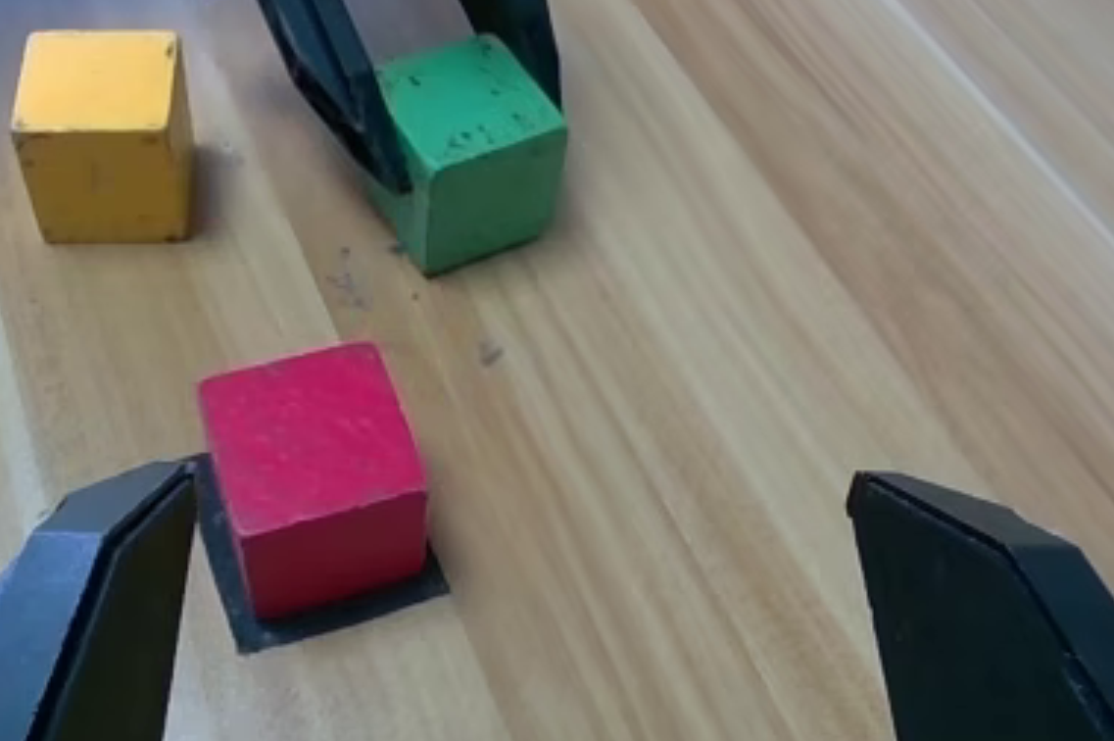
Question: Do you know how wide the red block seen at column 310, row 436 is?
[a] 4.0 centimeters [b] 39.6 centimeters [c] 8.6 centimeters [d] 18.4 centimeters
Answer: [a] 4.0 centimeters

Question: Work out how far the green block seen at column 480, row 130 is from the yellow block seen at column 101, row 113.
[a] 2.2 centimeters [b] 9.5 centimeters [c] 1.1 centimeters [d] 4.6 centimeters
Answer: [b] 9.5 centimeters

Question: Quick one: the red block seen at column 310, row 436 or the yellow block seen at column 101, row 113, which is farther out from the camera?
[a] the yellow block [b] the red block
Answer: [a] the yellow block

